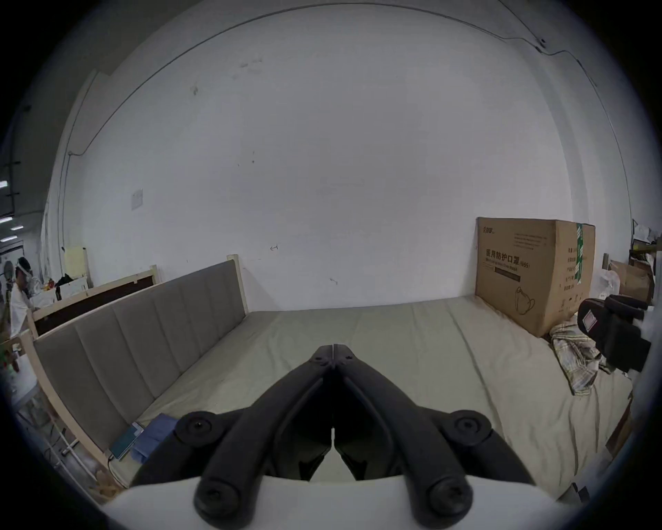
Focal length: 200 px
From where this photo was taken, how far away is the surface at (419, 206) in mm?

1005 millimetres

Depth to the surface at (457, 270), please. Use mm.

1059 millimetres

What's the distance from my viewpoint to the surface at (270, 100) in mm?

919 millimetres

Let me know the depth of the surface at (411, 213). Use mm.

1018 millimetres

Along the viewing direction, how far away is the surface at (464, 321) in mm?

775 millimetres

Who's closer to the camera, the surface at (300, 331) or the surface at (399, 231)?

The surface at (300, 331)

